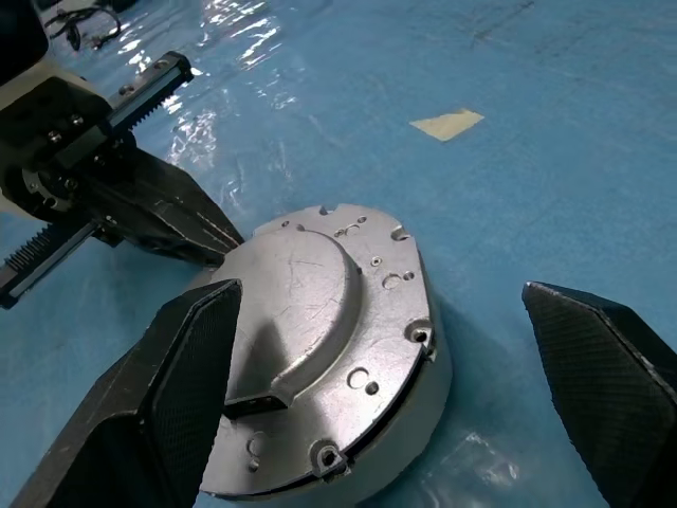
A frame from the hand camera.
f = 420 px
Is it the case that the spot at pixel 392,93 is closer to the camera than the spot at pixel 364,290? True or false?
false
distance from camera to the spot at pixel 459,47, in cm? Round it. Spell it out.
twenty-six centimetres
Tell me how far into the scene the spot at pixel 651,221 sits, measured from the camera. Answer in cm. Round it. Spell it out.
fourteen centimetres
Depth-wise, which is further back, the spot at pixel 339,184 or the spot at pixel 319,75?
the spot at pixel 319,75
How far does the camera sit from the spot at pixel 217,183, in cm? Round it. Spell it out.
twenty-five centimetres
